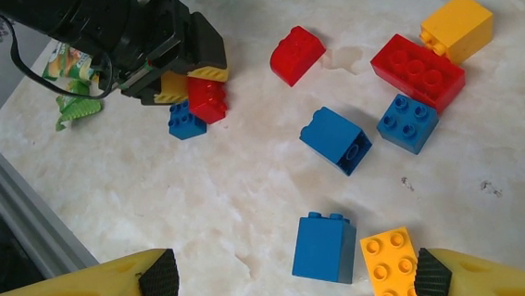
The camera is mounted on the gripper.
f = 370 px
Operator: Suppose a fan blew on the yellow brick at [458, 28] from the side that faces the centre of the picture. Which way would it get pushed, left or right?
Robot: Right.
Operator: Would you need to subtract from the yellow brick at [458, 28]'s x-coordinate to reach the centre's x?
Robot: Yes.
